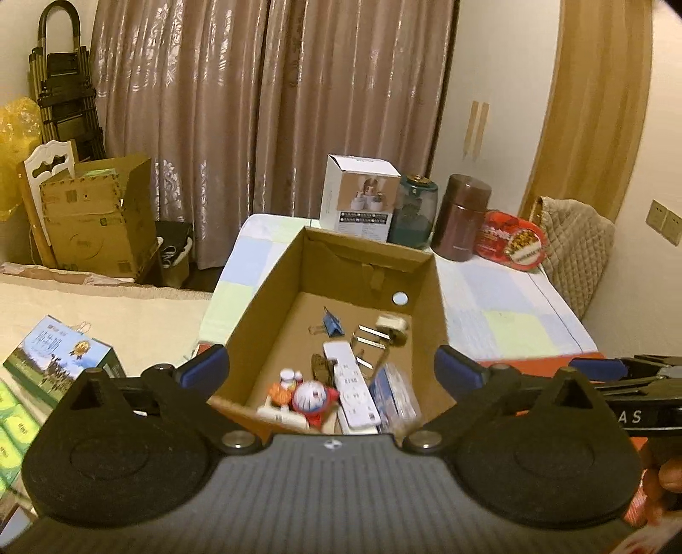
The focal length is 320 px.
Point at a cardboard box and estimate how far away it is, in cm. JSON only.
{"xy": [361, 187], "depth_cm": 63.6}
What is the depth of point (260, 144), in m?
1.403
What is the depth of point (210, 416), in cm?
6.7
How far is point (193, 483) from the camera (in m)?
0.044
